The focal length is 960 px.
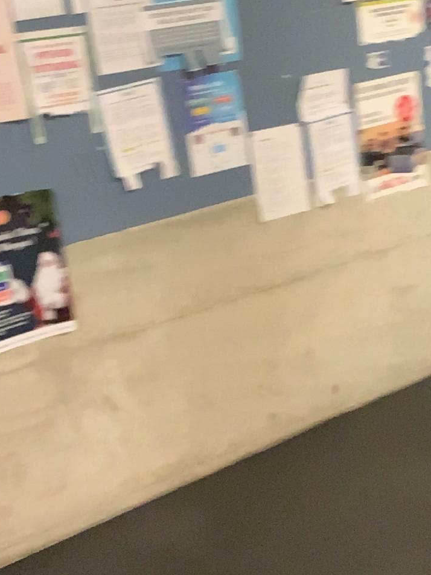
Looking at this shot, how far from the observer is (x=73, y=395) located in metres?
2.83

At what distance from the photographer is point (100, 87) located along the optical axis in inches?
107

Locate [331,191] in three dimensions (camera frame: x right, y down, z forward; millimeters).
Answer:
(390, -321, 3217)

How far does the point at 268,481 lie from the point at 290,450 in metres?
0.21

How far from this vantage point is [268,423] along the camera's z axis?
3.24 meters

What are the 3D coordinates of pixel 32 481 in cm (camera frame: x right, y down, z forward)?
(-52, 55, 281)

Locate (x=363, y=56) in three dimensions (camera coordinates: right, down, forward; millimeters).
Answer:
(495, -777, 3191)

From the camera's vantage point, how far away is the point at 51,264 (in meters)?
2.72

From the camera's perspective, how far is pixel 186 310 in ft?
9.83

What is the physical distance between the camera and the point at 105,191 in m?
2.78

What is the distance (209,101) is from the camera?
9.55ft

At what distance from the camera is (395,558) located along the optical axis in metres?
2.53

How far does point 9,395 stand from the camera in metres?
2.73
